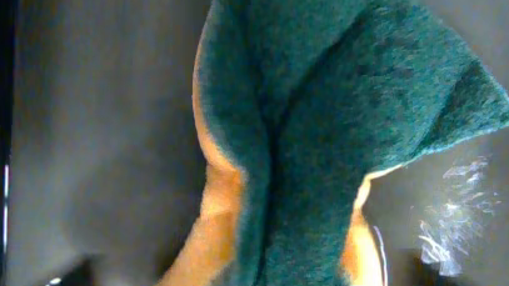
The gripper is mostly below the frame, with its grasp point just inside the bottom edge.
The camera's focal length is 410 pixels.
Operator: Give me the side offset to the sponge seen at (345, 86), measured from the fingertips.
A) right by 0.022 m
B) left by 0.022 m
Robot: A
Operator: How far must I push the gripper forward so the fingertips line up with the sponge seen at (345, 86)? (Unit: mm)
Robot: 17 mm.
